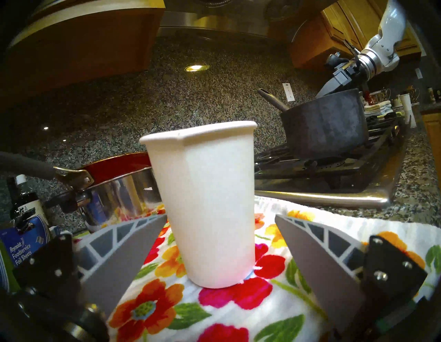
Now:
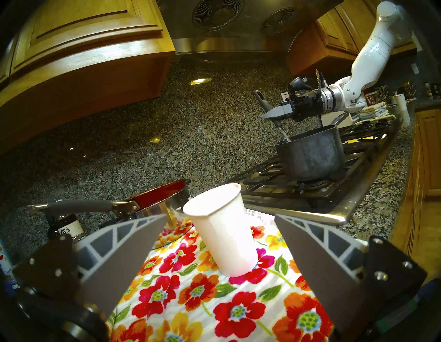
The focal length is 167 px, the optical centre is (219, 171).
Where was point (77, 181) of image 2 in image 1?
[45, 157]
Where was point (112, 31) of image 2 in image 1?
out of view
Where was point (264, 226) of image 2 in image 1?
[263, 213]
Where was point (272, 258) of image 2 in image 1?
[280, 261]
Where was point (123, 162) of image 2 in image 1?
[97, 139]
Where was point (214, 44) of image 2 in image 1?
[213, 22]
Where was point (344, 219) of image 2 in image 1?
[385, 200]
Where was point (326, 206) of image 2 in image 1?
[354, 185]
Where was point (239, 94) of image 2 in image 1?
[237, 78]
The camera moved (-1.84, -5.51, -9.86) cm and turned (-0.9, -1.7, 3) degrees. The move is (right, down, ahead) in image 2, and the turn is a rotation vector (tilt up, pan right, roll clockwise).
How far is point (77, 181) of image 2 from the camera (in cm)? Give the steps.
In image 1: (45, 157)
Lens distortion: too large to triangulate
Depth ≈ 51.3 cm
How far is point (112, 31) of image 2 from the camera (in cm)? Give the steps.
In image 1: out of view, so can't triangulate
Depth ≈ 32.4 cm
